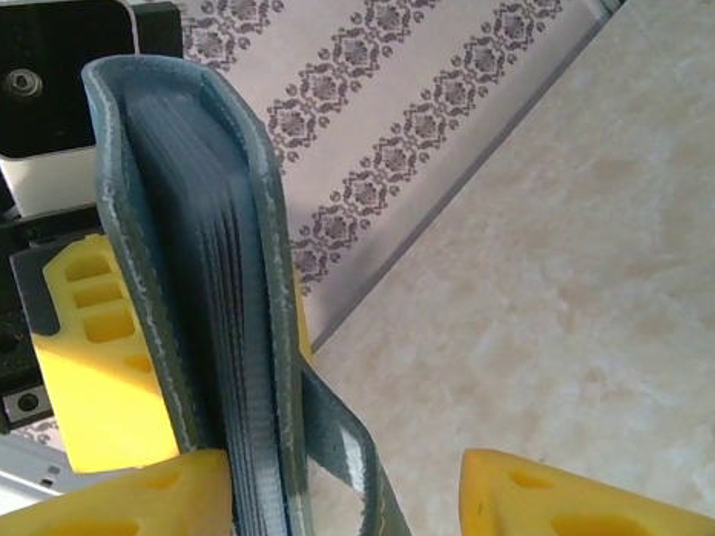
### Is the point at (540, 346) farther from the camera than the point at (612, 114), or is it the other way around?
point at (612, 114)

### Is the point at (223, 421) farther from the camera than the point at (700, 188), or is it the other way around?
point at (700, 188)

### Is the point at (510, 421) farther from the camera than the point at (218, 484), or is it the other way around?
point at (510, 421)

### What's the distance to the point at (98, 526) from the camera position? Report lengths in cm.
7

